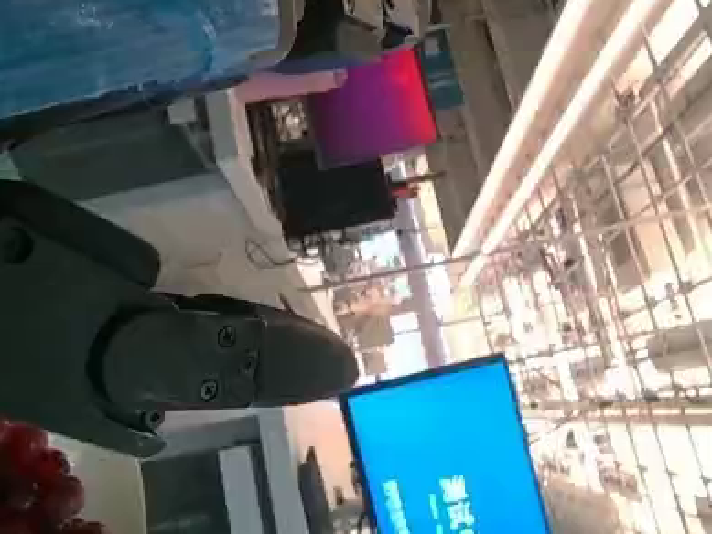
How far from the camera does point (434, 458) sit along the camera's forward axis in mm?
1451

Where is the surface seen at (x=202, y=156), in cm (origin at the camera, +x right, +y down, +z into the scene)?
(-36.8, -26.4, 168.5)

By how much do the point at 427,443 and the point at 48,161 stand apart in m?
1.196

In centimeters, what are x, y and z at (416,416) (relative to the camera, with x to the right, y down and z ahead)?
(11.7, 29.5, 145.5)

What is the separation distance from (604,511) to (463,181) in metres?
2.479

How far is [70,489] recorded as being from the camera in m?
0.318

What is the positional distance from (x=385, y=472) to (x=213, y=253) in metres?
1.023

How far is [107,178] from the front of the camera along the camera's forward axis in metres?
1.819

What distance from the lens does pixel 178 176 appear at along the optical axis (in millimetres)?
1806

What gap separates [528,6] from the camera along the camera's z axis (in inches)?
198.11

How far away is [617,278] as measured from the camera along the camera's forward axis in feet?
16.701

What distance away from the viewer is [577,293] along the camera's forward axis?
537.9 centimetres

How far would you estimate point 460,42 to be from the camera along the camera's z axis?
529.9 cm

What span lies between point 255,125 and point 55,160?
544 mm

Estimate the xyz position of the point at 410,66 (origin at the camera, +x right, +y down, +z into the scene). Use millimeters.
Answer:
(155, -575, 2051)

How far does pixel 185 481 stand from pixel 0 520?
1.073 metres

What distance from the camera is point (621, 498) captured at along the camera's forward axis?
5.168 metres
